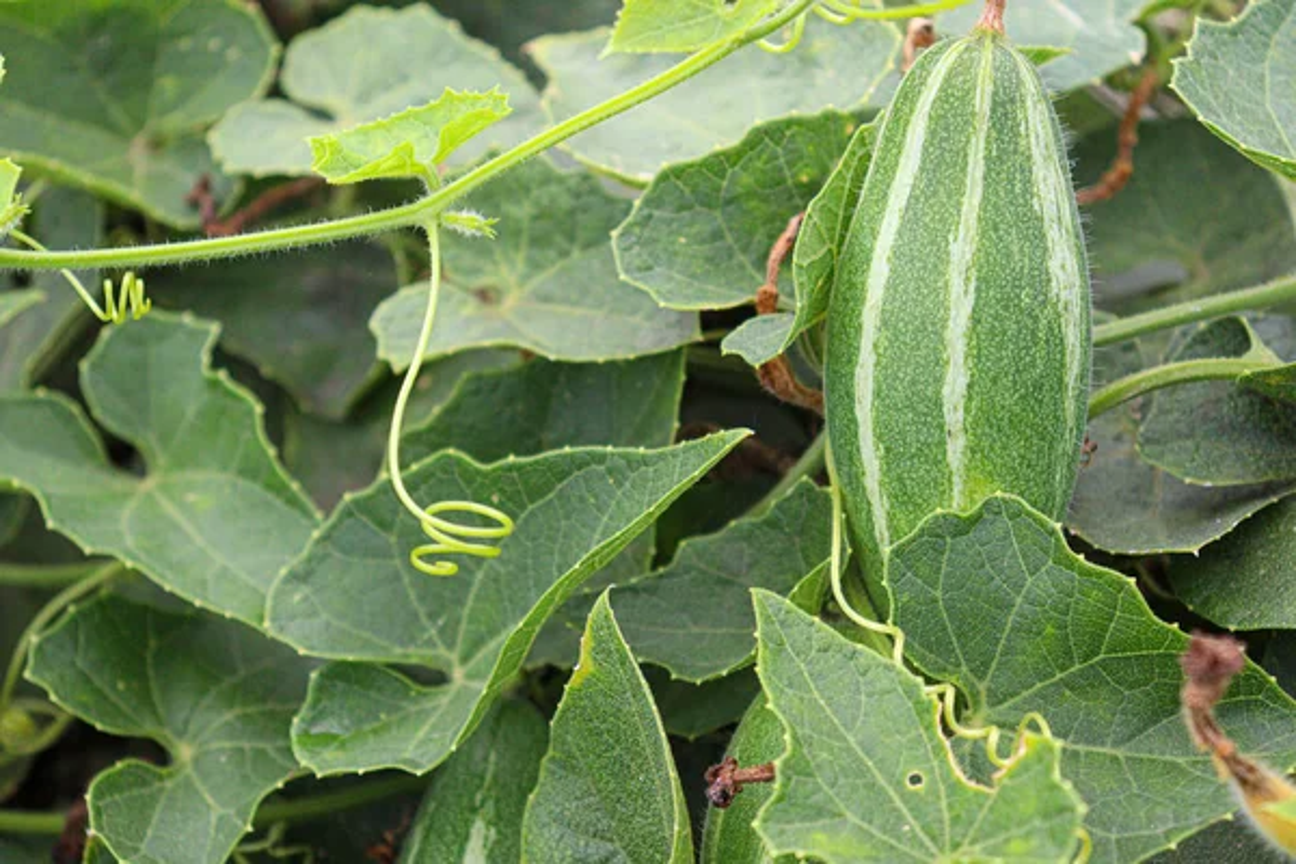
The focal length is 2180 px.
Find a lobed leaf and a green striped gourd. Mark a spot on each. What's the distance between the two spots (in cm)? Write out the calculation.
Lobed leaf: pixel (463, 605), depth ~ 39.0 cm
Green striped gourd: pixel (960, 301), depth ~ 33.1 cm
Difference in the image plane ~ 9.5 cm
Depth difference = 39.0 - 33.1 = 5.9 cm
Straight-line distance = sqrt(difference in the image plane**2 + depth difference**2) = sqrt(9.5**2 + 5.9**2) = 11.2 cm
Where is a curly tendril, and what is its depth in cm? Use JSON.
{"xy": [430, 513], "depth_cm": 38.1}
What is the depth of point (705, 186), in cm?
39.0
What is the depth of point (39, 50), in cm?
49.3
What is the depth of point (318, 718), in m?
0.380
